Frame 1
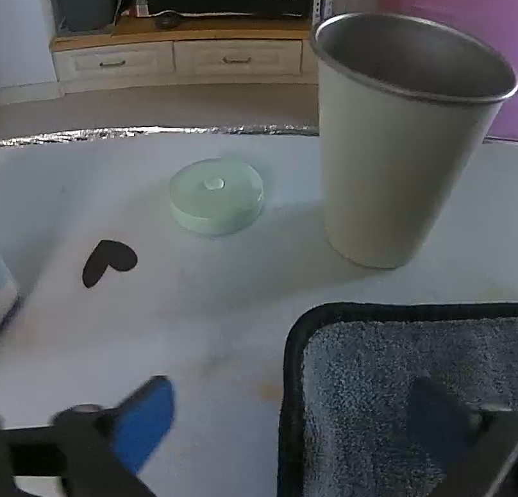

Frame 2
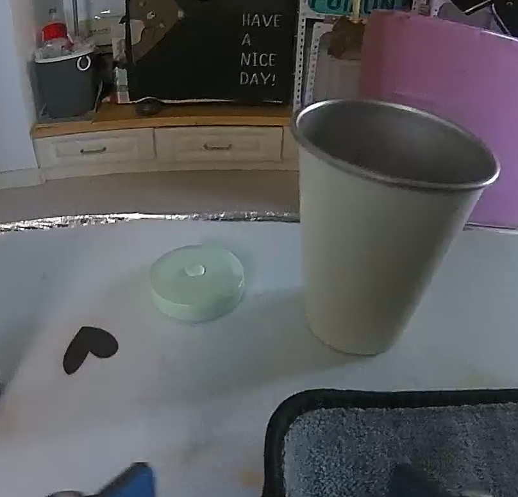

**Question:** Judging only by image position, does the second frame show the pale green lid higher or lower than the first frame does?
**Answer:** Lower

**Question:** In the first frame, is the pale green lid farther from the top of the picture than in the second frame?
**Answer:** No

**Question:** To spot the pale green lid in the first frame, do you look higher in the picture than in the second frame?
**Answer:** Yes

